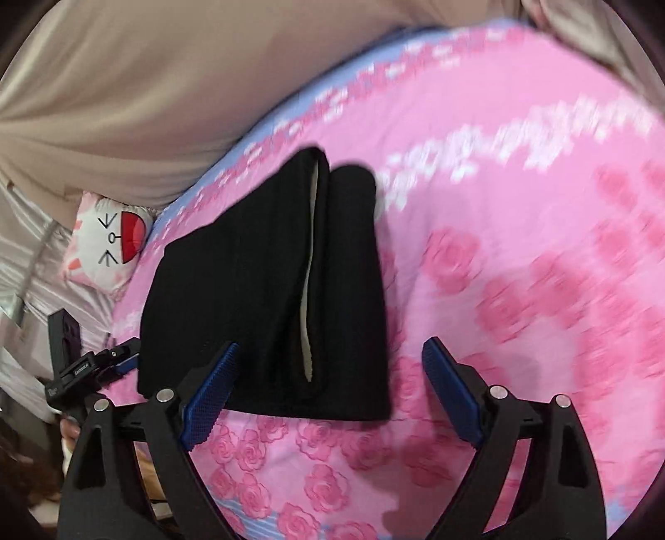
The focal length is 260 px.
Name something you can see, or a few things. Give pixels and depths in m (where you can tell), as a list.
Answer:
- sheet [519, 257]: 0.129 m
- pants [266, 291]

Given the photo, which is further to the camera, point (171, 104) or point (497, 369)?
point (171, 104)

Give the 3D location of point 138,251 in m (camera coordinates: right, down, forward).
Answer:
(-0.694, -0.076, 0.718)

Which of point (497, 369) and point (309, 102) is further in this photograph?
point (309, 102)

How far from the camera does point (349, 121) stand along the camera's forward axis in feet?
1.03

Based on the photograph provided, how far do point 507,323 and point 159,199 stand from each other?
866mm

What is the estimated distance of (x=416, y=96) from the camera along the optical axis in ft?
0.85

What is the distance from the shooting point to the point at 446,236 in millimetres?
167

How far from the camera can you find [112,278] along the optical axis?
2.136 ft

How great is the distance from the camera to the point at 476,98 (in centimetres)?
20.0

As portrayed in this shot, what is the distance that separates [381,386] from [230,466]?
0.18 meters

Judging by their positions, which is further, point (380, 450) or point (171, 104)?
point (171, 104)

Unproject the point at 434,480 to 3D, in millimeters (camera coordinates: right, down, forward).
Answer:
(58, 118, 100)

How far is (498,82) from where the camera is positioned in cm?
18.7

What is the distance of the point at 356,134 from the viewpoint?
11.45 inches

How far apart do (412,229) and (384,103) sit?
224 millimetres

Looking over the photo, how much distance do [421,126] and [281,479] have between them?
1.173 feet

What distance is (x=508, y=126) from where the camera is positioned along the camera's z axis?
165mm
